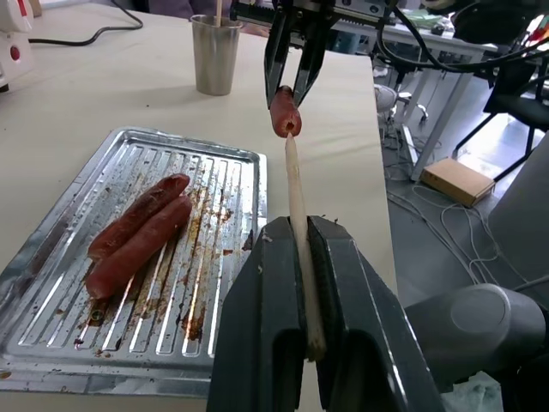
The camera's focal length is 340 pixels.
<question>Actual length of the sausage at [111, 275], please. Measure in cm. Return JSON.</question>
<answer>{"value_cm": 8.7}</answer>
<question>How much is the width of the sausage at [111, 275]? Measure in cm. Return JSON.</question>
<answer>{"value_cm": 1.6}</answer>
